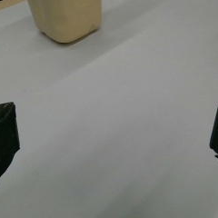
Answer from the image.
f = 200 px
Q: Is point (3, 50) or is point (35, 135) the farther one from the camera?
[A] point (3, 50)
[B] point (35, 135)
A: A
Q: Would you say point (211, 15) lies more than 20 centimeters from where the camera is?
[A] No
[B] Yes
A: B
Q: Give me the range from the camera to the cup located at (65, 18).
[A] 64.6 centimeters
[B] 24.2 centimeters
[C] 39.5 centimeters
A: B
Q: Which object has the greater depth, point (179, 10) or point (101, 136)?
[A] point (179, 10)
[B] point (101, 136)
A: A
